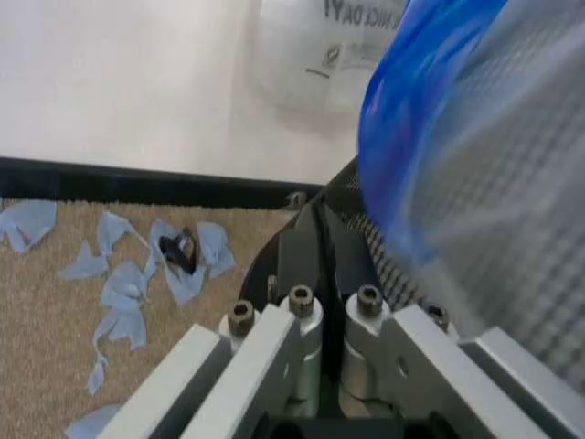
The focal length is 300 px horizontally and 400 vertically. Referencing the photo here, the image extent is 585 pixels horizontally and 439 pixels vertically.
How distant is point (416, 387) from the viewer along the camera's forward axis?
2.72 inches

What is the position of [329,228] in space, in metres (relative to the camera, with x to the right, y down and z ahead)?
(0.016, 0.002, 0.120)

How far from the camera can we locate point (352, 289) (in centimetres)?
9.6

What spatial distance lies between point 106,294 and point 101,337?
3.9 cm

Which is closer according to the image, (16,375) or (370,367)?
(370,367)

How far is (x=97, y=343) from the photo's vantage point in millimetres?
340

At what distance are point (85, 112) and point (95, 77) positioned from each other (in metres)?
0.038

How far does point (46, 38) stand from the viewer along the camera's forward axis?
0.926ft

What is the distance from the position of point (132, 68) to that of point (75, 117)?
0.083m

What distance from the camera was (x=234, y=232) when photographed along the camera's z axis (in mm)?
485

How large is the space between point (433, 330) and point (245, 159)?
1.339 ft

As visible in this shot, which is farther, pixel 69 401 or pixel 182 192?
pixel 182 192

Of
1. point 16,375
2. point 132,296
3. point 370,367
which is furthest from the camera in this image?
point 132,296

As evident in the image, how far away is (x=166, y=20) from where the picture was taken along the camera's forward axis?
30.3 centimetres

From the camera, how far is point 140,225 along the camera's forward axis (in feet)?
1.371

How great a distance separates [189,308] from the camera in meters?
0.407

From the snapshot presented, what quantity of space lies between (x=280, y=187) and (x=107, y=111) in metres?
0.266

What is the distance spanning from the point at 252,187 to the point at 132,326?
23.0cm

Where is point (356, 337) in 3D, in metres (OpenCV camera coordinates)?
(0.019, 0.025, 0.086)

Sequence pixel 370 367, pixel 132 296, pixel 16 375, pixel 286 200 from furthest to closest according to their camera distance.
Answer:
pixel 286 200
pixel 132 296
pixel 16 375
pixel 370 367

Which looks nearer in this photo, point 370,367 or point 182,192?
point 370,367

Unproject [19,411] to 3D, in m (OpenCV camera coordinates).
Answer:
(-0.265, 0.139, 0.291)

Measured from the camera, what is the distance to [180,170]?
428 millimetres
